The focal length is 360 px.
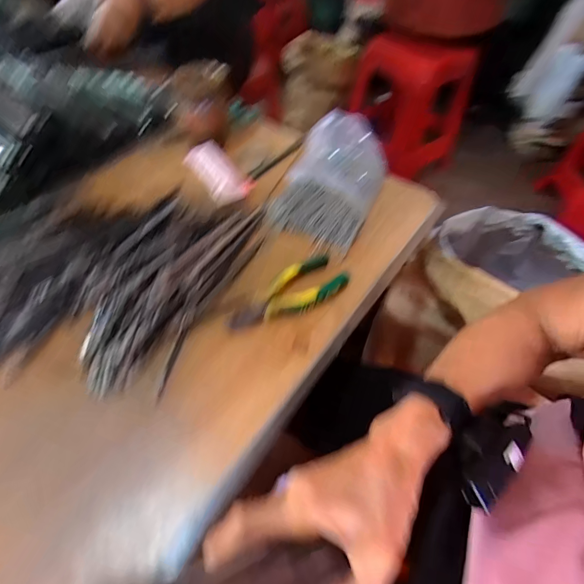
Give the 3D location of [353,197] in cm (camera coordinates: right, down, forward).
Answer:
(9.2, -14.0, 53.4)

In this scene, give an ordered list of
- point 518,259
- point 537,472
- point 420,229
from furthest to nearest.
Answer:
point 518,259
point 420,229
point 537,472

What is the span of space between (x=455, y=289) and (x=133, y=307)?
0.441 metres

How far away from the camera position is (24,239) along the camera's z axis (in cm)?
44.3

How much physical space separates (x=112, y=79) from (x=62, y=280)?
0.439 meters

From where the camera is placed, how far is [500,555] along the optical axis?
26.7 centimetres

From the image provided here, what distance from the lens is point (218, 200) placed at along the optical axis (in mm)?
534

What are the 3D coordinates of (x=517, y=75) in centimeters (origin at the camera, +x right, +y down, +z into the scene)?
(102.8, -98.3, 163.4)

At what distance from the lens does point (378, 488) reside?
0.238 metres

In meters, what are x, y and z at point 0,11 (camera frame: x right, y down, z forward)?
(-0.703, -0.674, 0.865)

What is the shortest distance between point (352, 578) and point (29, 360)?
14.53 inches

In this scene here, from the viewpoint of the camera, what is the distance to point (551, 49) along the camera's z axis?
1446 mm

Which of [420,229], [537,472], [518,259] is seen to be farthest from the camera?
[518,259]

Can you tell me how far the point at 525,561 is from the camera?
25.5 centimetres

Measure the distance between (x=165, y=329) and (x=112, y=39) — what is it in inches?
35.17

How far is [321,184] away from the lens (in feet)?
1.713

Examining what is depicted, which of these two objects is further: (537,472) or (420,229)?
(420,229)

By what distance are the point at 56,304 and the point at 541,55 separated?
1.955m

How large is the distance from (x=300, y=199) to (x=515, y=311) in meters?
0.308

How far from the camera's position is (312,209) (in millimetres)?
513

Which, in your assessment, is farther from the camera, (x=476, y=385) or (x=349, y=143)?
(x=349, y=143)

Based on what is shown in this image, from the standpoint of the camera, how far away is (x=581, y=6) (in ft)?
4.657

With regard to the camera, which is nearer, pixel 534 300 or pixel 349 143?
pixel 534 300
